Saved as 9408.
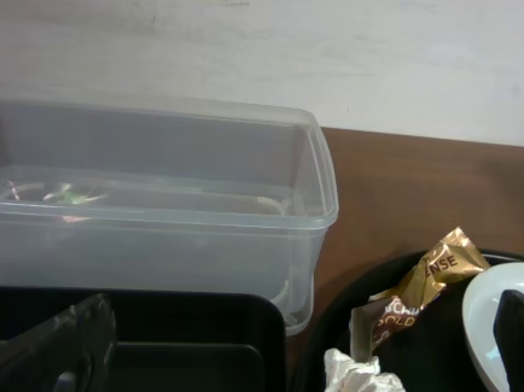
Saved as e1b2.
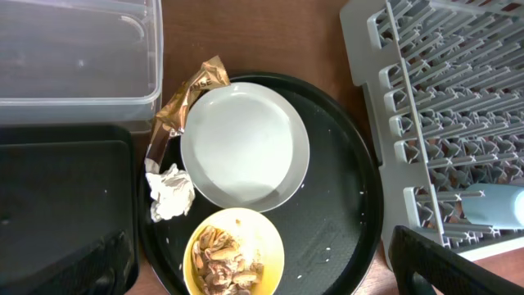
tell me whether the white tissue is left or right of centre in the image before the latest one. right
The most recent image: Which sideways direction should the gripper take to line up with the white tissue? left
